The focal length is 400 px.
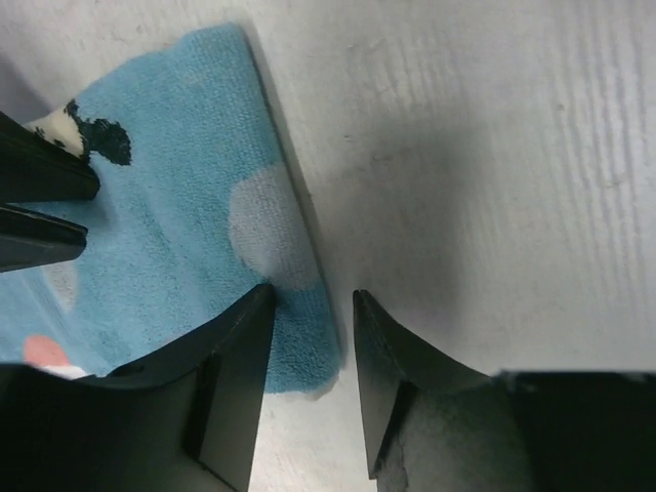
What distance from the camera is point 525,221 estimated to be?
11.9cm

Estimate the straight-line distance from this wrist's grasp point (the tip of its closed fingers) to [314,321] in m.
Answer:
0.014

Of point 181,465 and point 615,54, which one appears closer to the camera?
point 181,465

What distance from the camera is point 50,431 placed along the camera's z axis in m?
0.038

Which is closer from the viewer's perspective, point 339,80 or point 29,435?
point 29,435

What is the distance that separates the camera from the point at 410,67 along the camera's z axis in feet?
0.372

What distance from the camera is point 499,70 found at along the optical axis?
106 millimetres

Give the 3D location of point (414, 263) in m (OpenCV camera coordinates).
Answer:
(0.030, 0.005, 0.137)

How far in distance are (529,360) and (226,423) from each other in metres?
0.104

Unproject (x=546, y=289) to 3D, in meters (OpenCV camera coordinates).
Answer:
(0.069, 0.012, 0.125)

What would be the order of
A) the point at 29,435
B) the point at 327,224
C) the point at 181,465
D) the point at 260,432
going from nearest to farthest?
1. the point at 29,435
2. the point at 181,465
3. the point at 327,224
4. the point at 260,432

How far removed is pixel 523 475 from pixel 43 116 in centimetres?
21.0

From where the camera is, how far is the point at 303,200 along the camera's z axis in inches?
5.62

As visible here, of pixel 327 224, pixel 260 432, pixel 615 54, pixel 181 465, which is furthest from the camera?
pixel 260 432

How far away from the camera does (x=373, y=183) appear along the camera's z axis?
0.131 meters

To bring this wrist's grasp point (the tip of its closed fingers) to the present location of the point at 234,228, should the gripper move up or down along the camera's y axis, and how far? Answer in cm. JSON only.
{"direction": "up", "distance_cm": 2.6}

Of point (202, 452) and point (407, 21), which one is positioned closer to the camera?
point (202, 452)

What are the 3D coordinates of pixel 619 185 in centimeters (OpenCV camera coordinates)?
(7.9, -1.8, 10.7)

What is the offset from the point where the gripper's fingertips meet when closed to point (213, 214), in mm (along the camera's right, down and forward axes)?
(-39, -31, 7)

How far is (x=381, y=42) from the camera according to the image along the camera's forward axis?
11.4 cm

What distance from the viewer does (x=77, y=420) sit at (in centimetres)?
4.1

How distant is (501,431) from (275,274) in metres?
0.130

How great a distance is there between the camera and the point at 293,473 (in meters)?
0.209

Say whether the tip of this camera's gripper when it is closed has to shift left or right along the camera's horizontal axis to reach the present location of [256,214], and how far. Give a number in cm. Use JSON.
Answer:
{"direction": "left", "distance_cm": 2.1}

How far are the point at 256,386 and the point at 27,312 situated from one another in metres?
0.196

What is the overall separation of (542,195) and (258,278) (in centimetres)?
10.4

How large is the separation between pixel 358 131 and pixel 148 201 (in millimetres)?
94
